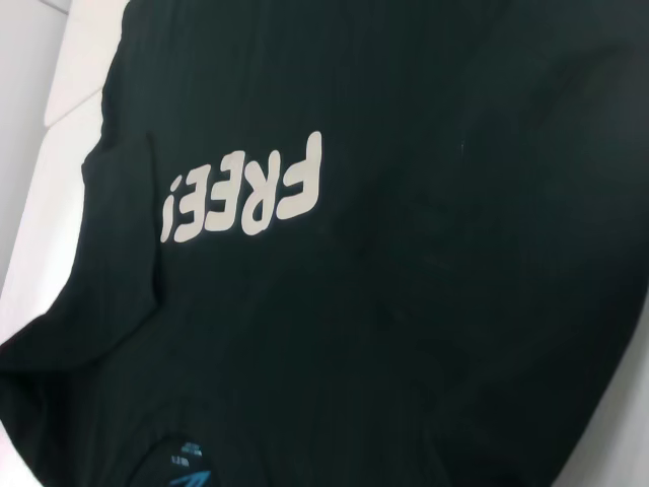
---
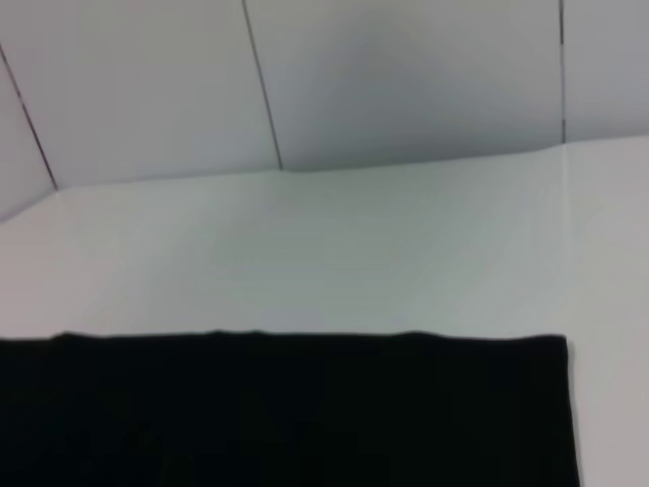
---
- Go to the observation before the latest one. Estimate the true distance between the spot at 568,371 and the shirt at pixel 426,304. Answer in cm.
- About 6.5 centimetres apart.
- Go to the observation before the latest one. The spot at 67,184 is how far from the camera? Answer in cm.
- It's about 66.0 centimetres away.
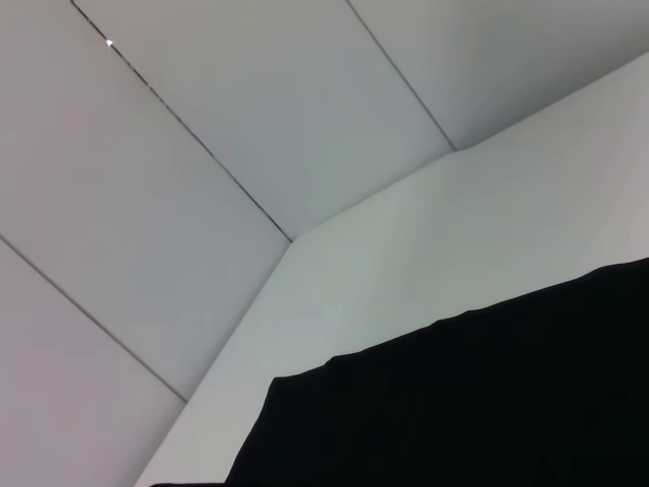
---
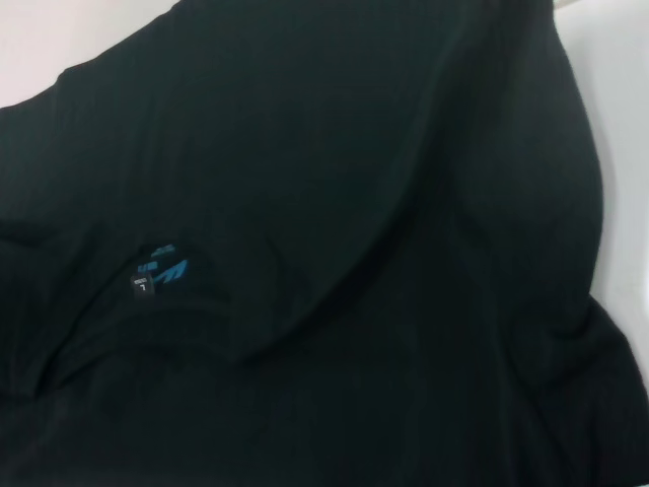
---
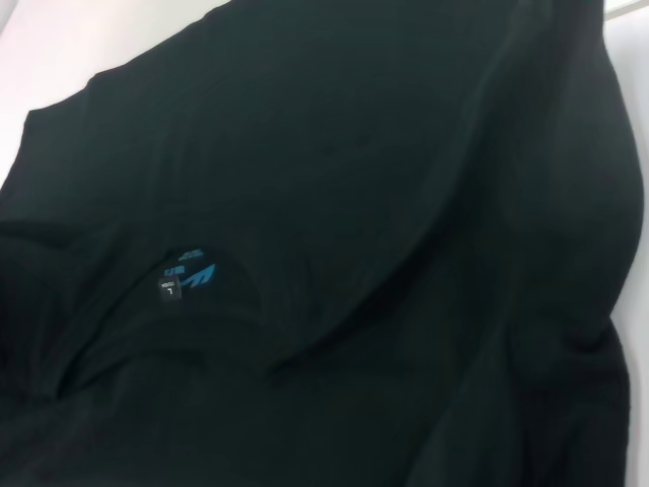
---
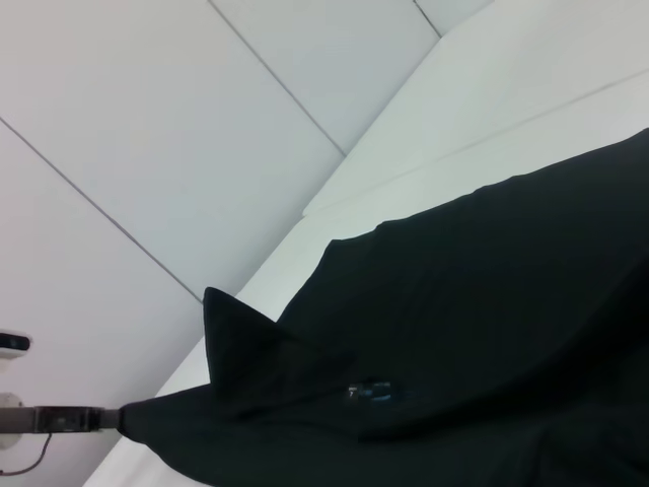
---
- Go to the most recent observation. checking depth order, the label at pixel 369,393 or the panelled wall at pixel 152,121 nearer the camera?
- Pretty sure it's the label.
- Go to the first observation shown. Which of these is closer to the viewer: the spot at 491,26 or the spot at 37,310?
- The spot at 491,26, by the look of it.
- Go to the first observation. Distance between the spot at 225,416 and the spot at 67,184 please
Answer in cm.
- 42.3 centimetres or so.
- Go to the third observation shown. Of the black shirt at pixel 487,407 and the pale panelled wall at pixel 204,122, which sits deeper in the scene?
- The pale panelled wall, it's more distant.
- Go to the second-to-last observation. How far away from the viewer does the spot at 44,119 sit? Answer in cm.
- It's roughly 63.2 centimetres from the lens.
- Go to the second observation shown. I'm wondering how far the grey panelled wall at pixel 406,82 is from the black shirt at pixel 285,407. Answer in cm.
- ~51.8 centimetres
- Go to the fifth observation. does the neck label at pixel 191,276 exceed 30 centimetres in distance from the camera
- yep
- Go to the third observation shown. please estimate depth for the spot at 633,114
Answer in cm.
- I'd estimate 68.2 centimetres.
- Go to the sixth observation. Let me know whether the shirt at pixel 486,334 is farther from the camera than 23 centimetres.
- yep
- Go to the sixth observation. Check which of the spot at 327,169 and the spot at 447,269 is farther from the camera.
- I think the spot at 327,169.
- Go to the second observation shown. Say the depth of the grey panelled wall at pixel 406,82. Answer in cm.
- Somewhere near 80.0 centimetres.
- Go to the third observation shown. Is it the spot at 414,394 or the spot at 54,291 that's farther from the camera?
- That would be the spot at 54,291.
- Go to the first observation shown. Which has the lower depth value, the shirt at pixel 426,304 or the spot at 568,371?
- That would be the spot at 568,371.
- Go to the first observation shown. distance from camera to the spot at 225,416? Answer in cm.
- It's about 33.7 centimetres away.
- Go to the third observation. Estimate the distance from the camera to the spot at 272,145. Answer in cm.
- Approximately 108.3 centimetres.
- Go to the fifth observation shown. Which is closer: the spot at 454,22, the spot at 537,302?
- It's the spot at 537,302.
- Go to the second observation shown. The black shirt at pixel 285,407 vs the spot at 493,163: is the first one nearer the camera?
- yep
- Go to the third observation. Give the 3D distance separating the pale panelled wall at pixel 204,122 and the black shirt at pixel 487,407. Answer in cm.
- About 78.4 centimetres.
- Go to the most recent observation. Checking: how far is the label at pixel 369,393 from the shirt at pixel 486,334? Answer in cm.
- Around 10.3 centimetres.
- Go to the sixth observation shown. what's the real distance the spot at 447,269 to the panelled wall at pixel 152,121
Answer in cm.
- Approximately 66.3 centimetres.
